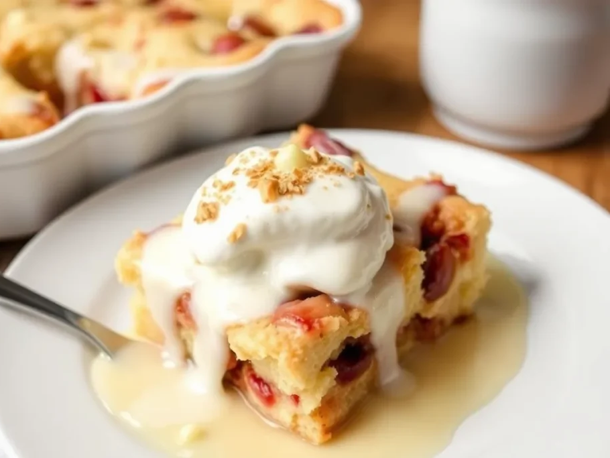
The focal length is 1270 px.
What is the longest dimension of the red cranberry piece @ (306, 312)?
approx. 0.7 inches
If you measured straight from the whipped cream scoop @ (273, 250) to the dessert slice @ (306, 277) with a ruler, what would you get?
approx. 0.4 inches
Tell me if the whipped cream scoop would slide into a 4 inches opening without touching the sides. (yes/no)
yes
